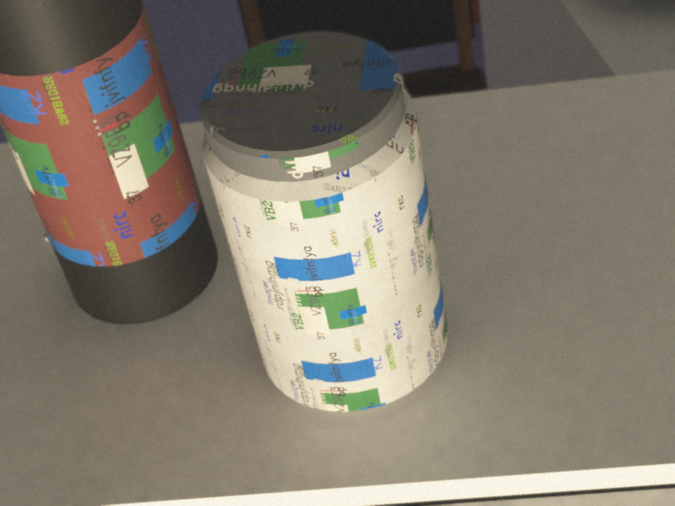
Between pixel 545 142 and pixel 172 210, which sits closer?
pixel 172 210

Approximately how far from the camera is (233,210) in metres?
0.516

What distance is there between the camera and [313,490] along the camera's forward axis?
0.559m

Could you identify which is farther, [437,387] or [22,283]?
[22,283]

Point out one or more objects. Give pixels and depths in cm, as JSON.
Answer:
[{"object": "jar", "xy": [328, 217], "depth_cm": 50.2}]

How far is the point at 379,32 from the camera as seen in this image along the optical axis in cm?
247.4

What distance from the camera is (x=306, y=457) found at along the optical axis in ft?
1.877

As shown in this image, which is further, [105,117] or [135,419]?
[135,419]

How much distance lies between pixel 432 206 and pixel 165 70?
291.2 cm

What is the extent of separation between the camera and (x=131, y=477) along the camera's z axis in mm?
579

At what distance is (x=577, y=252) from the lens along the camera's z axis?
636 millimetres

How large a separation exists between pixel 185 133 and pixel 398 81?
26.8 centimetres

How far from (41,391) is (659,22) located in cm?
49.4

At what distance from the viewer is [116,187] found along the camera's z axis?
23.25 inches

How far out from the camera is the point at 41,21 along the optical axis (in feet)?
1.734

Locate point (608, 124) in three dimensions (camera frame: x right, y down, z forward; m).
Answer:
(0.142, -0.067, 0.700)

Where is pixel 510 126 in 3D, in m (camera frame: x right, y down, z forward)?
(0.093, -0.068, 0.712)

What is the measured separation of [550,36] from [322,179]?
0.527 metres
